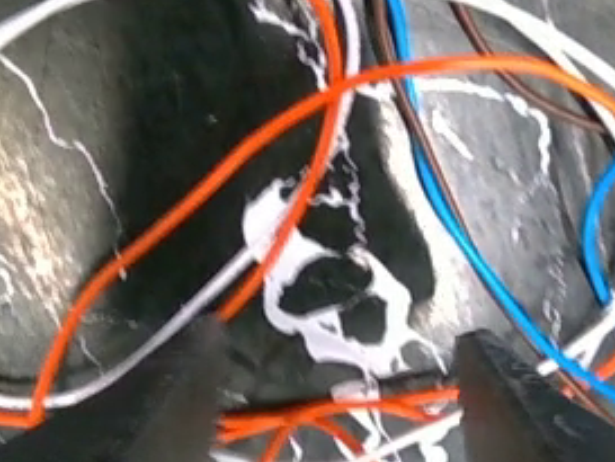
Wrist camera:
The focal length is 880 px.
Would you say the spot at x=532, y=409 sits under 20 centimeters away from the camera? yes
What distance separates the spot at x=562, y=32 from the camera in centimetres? 15.2
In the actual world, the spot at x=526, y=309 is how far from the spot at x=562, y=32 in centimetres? 5.3
